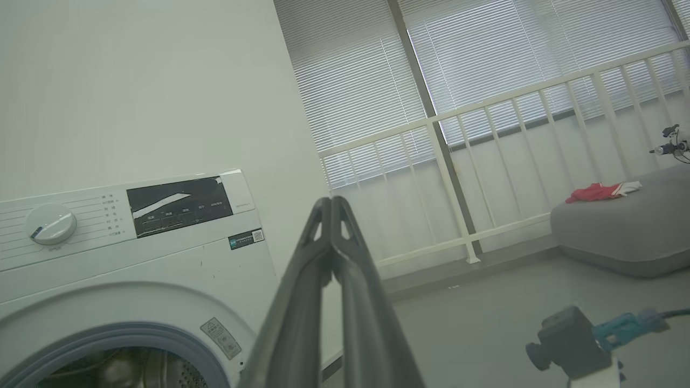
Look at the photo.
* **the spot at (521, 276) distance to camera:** 5 feet
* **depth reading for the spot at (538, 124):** 6 feet
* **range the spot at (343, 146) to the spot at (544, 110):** 4 feet
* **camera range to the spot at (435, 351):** 4 feet
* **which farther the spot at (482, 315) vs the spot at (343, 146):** the spot at (343, 146)
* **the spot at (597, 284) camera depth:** 4 feet
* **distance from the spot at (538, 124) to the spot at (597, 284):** 3 feet
